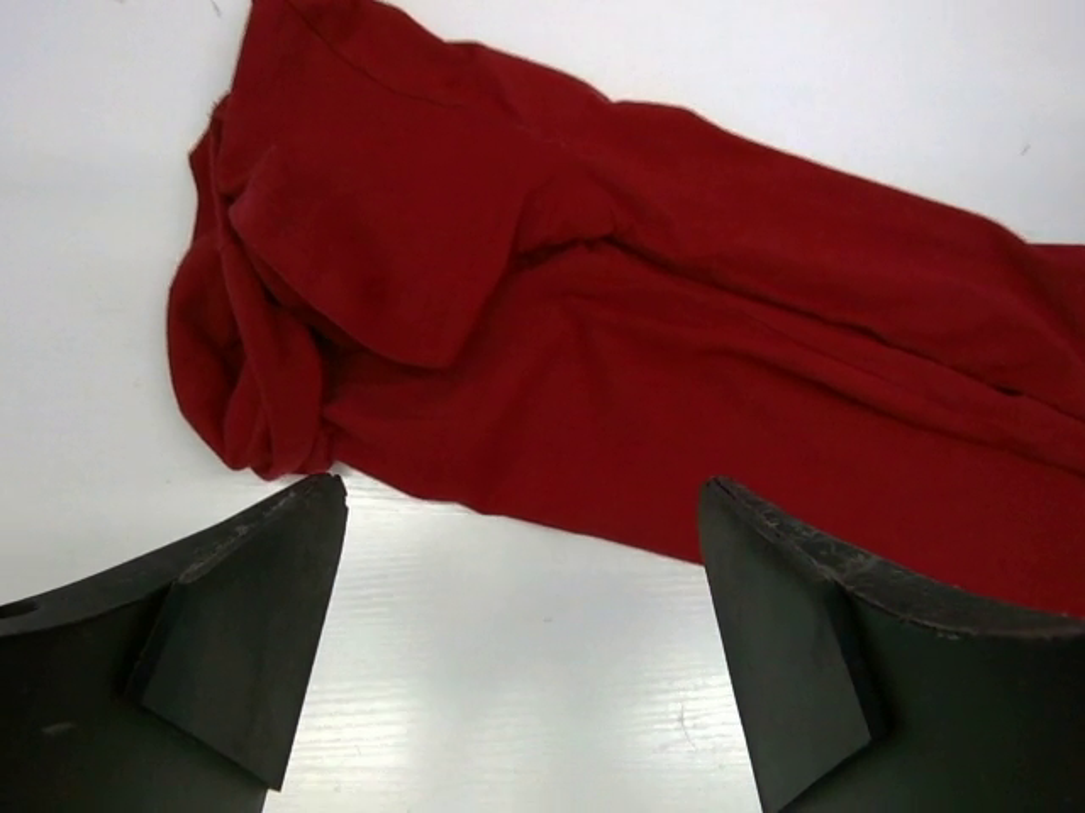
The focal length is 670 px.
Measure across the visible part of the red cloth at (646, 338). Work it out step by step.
Actual size ≈ 22.7 cm
Endpoints: (608, 537), (691, 114)
Apparent size = √((691 - 608)² + (537 - 114)²) = 431 px
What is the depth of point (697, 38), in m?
0.374
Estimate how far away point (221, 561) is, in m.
0.095
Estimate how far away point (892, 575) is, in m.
0.088
